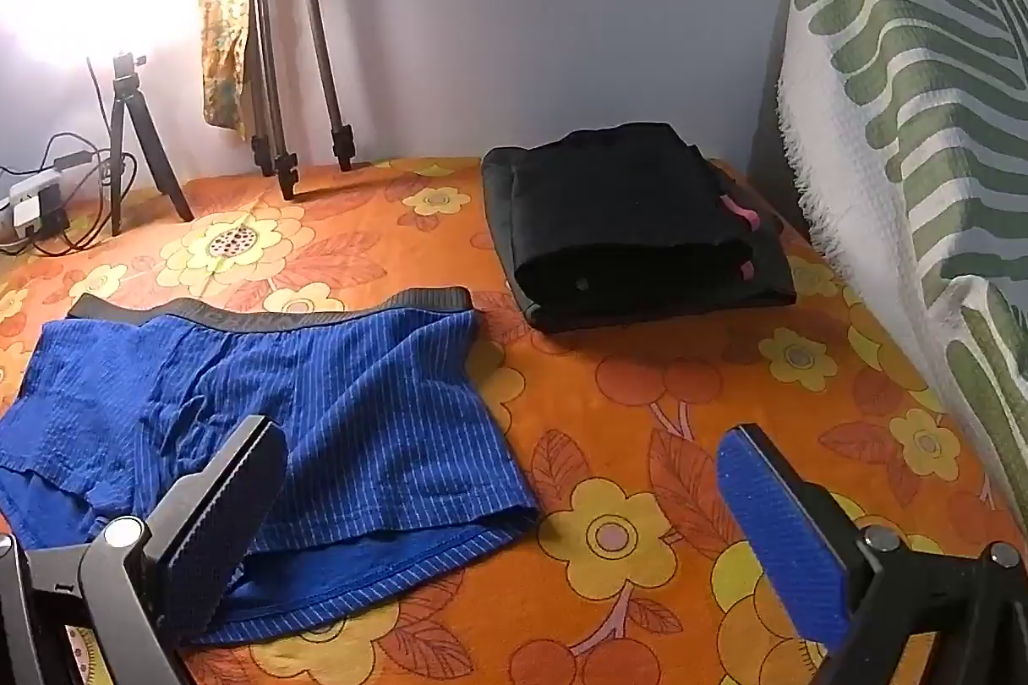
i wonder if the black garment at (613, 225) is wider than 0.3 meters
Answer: no
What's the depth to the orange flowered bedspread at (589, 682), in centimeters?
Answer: Close to 17.1 centimeters.
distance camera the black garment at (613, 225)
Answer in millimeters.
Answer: Somewhere near 350 millimeters.
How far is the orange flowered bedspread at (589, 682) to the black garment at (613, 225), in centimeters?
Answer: Roughly 27.9 centimeters.
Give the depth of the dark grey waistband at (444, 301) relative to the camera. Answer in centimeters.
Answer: About 36.3 centimeters.
